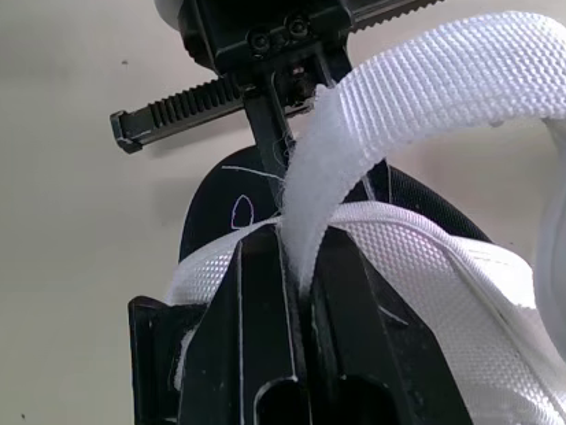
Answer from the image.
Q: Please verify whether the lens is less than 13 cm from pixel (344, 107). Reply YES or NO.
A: YES
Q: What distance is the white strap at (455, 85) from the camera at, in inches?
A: around 2.7 in
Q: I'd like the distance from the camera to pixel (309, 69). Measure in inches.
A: around 5.7 in
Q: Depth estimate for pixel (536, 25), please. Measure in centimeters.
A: around 7.4 cm
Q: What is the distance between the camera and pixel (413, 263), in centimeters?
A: around 10.6 cm
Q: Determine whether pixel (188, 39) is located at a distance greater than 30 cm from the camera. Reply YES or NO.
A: NO
